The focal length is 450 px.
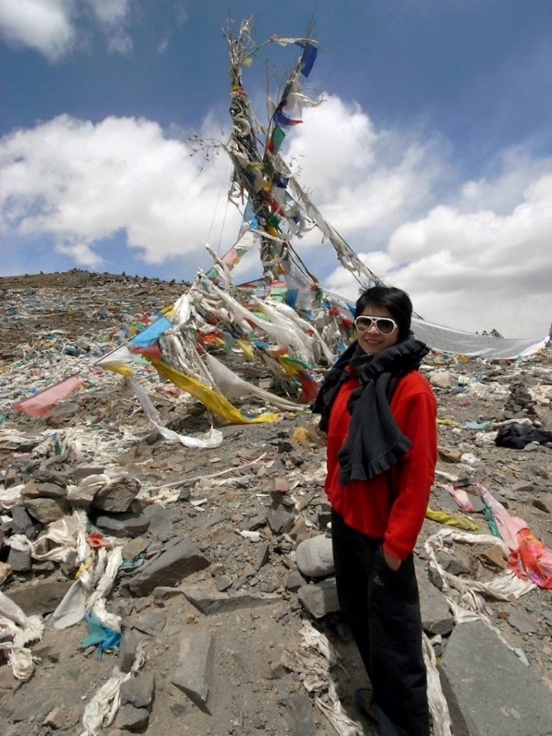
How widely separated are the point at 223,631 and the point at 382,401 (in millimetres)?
1722

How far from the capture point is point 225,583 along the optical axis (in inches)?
109

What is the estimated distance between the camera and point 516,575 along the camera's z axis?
9.49ft

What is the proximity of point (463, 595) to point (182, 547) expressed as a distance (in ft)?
5.76

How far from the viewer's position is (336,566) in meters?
2.15

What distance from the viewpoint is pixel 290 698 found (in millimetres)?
2146

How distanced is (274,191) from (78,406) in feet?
17.4

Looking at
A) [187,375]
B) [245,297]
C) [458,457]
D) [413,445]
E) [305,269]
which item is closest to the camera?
[413,445]

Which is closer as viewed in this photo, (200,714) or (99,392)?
(200,714)

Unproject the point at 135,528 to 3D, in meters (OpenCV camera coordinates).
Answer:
(-1.00, 1.15, 3.20)

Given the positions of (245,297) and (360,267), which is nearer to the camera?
(245,297)

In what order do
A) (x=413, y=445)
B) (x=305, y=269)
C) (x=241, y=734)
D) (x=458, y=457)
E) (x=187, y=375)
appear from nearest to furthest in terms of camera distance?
(x=413, y=445) → (x=241, y=734) → (x=458, y=457) → (x=187, y=375) → (x=305, y=269)

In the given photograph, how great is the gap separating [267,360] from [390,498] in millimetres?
5281

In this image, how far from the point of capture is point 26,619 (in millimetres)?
2541

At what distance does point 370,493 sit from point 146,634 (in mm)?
1609

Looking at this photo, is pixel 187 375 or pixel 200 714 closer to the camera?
pixel 200 714

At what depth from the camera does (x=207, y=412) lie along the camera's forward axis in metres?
6.12

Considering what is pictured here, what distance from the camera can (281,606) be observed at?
2650 mm

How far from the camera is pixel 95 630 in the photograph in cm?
247

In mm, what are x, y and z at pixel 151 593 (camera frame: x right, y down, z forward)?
(-761, 1385, 2742)

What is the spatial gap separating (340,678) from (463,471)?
2524 millimetres

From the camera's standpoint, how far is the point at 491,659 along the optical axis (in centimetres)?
223

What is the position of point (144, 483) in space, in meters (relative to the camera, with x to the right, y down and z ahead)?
(-1.22, 1.07, 4.13)
